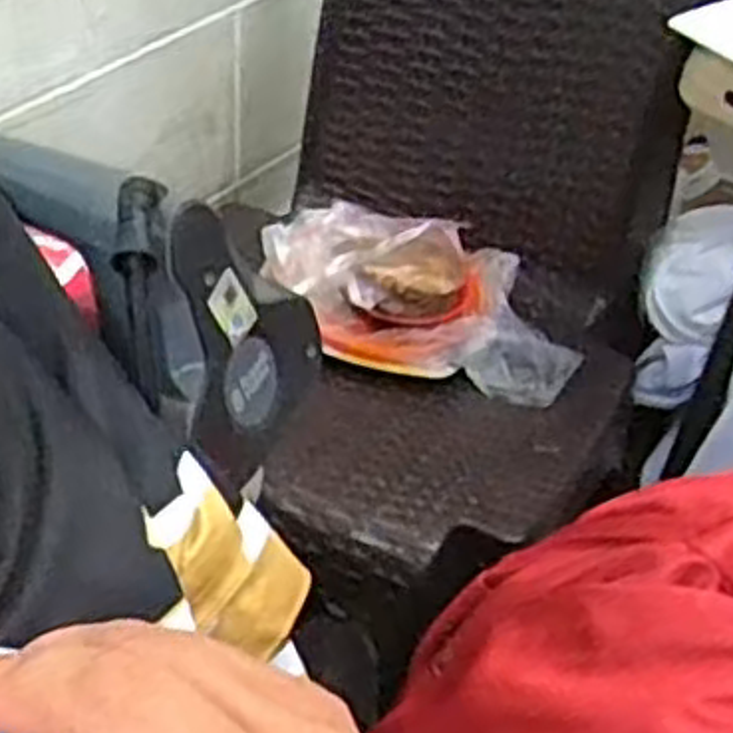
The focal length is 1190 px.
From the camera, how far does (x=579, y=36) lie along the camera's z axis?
1.03m

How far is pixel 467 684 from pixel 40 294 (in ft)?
0.96

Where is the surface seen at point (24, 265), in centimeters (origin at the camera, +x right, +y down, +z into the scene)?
(-12.5, -3.7, 43.1)

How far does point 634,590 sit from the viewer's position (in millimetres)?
566

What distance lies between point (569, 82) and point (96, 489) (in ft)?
2.53

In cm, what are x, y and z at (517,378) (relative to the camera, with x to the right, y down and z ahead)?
(12.8, 1.1, 101.7)

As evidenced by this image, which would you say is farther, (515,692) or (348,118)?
(348,118)

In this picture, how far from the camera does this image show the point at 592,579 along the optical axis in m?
0.58

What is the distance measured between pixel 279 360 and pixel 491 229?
655 millimetres

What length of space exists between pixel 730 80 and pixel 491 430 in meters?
0.32

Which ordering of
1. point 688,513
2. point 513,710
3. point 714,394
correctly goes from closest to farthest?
point 513,710 < point 688,513 < point 714,394

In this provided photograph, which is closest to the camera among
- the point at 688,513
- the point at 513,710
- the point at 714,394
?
the point at 513,710

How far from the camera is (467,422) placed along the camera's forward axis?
3.232ft

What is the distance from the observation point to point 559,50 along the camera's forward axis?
1.04m

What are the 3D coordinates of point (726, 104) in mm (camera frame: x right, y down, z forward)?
(253, -185, 854)

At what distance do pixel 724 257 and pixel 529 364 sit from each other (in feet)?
0.59

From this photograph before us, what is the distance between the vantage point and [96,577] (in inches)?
14.12

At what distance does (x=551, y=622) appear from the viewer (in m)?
0.58

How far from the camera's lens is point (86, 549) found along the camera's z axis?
0.36m

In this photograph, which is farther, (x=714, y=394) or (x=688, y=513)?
(x=714, y=394)

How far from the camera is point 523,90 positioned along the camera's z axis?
3.509ft

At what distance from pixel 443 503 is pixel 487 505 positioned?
0.112ft
